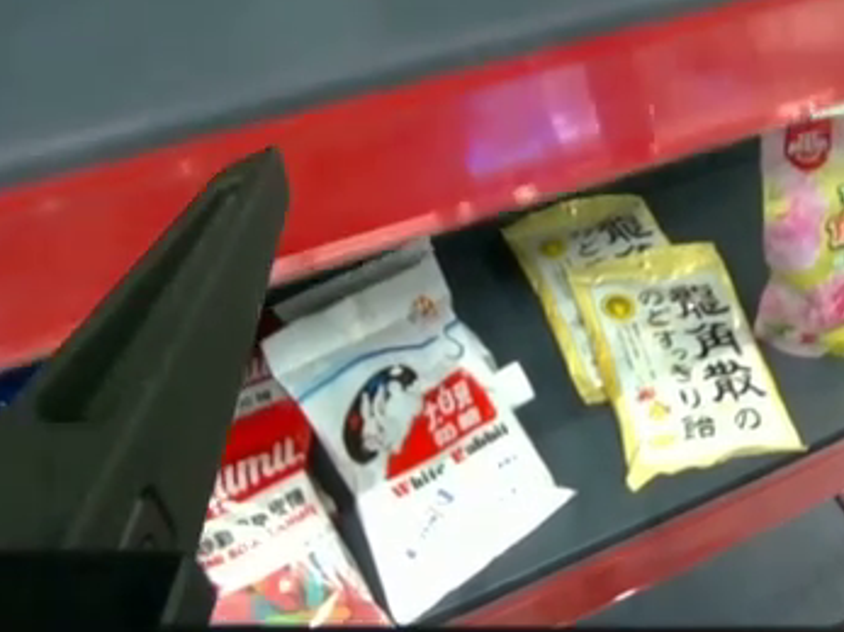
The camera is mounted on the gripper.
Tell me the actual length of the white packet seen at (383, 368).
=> 20.8 centimeters
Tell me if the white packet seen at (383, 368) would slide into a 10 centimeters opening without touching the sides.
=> No
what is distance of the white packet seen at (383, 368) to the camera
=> 56.7 centimeters
